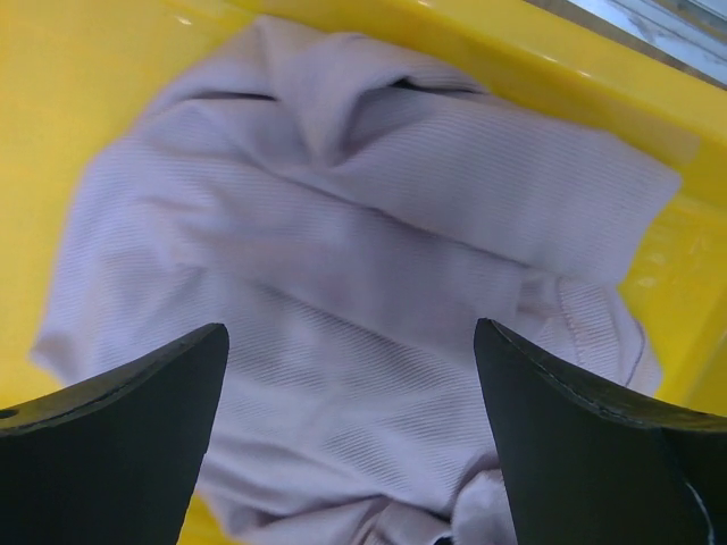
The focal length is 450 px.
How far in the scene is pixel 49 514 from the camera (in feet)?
0.222

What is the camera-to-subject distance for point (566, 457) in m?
0.083

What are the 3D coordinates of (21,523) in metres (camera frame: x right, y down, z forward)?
(-0.050, 0.036, 0.064)

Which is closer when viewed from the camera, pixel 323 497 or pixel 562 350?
pixel 562 350

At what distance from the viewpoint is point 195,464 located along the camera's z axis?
0.122 meters

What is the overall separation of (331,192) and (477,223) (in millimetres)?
50

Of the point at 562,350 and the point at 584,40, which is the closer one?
the point at 584,40

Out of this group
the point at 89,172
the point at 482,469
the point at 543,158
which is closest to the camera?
the point at 543,158

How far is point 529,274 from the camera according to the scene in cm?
16.9

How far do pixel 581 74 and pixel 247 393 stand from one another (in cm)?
15.5

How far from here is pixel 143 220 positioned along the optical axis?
15.9cm

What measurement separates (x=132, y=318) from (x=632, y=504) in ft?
0.537

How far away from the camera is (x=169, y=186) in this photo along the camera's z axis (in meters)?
0.157

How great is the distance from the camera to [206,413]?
5.10 inches

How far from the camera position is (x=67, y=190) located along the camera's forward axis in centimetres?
17.3

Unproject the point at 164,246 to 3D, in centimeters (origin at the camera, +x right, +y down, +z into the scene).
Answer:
(-7.2, -1.0, 16.0)

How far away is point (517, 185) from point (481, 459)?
10.9cm

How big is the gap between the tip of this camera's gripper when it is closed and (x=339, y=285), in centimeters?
2.1

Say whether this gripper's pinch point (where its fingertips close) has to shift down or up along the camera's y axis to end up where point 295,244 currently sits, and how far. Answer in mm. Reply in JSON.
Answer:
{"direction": "up", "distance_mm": 30}

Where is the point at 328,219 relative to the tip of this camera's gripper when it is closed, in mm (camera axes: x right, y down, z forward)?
(-8, -39, 11)

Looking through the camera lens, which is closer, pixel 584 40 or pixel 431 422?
pixel 584 40

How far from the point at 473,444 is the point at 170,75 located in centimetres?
18.3

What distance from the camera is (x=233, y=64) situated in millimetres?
149

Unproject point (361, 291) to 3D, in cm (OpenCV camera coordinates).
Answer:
(-0.1, 0.6, 16.2)

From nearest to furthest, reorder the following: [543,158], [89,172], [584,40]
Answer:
1. [584,40]
2. [543,158]
3. [89,172]

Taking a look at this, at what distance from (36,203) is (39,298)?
0.128 ft

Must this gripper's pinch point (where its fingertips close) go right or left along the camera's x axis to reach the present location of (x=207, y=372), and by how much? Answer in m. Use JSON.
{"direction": "left", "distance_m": 0.041}
